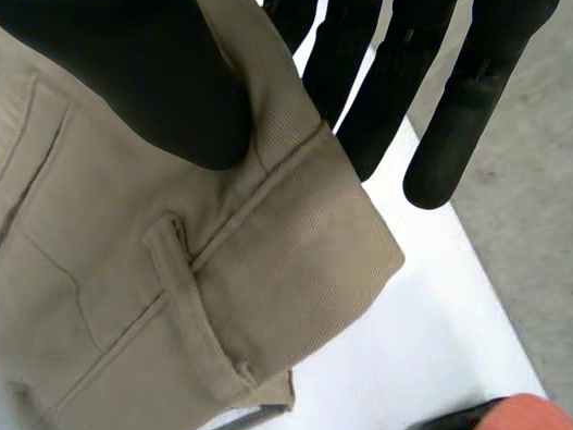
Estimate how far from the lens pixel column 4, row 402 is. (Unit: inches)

8.9

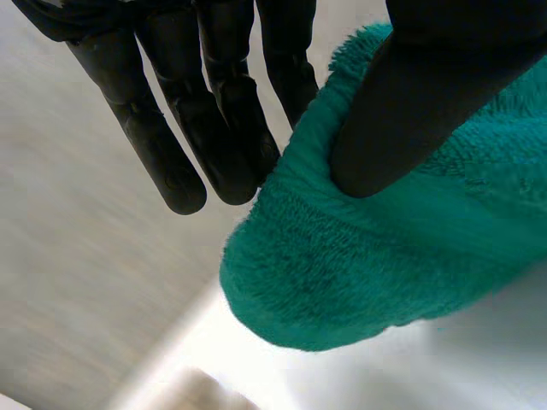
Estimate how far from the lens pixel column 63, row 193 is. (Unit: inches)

21.1

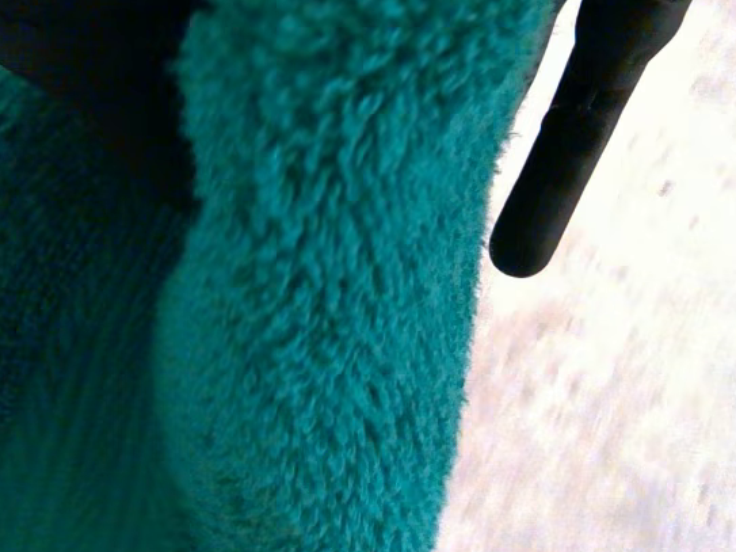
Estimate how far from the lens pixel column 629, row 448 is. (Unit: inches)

21.0

